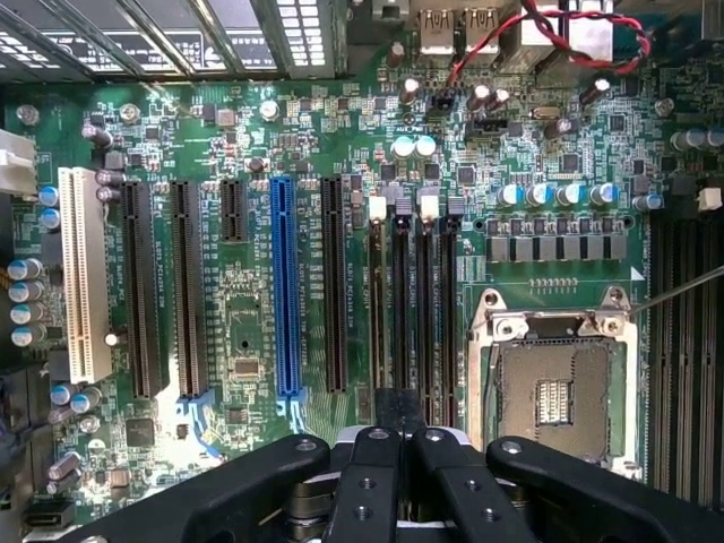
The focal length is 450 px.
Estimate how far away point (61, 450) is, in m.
0.193
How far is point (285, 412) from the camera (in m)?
0.185
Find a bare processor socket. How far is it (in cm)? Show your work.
Position in the image: (558, 390)
Opposite edges: (468, 380), (638, 380)
Apparent size = 638 - 468 = 170 px
True size ≈ 7.8 cm
Distance from the camera = focal length * true size / apparent size = 450 * 7.8 / 170 = 20.6 cm
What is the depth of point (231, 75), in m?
0.184
